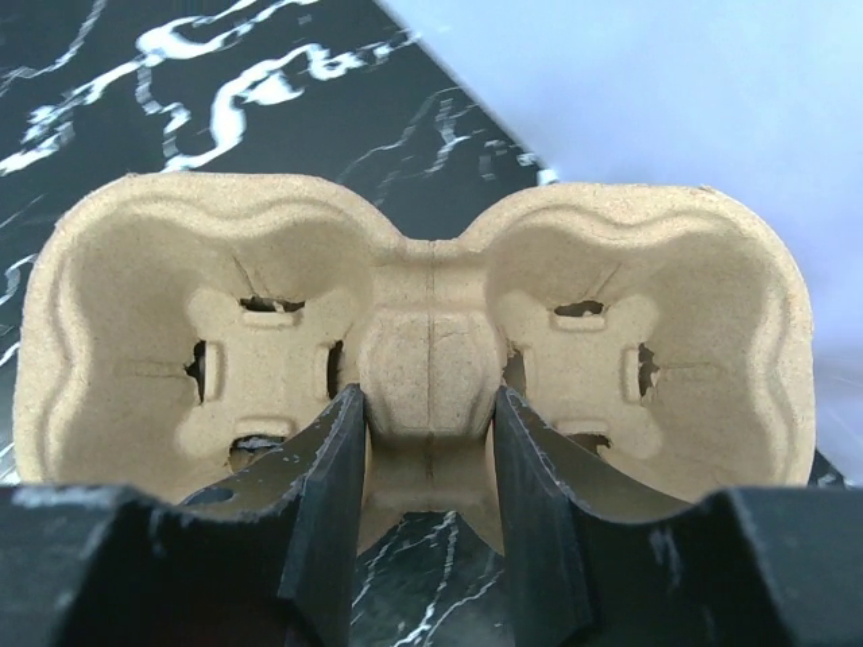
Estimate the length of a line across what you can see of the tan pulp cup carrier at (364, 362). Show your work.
Real size: about 21.3 cm
Opposite edges: (21, 353), (811, 375)
Size in the image = sqrt((811 - 21)^2 + (375 - 353)^2) = 790 px
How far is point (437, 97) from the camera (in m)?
0.265
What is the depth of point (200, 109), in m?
0.232
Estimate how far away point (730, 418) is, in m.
0.155
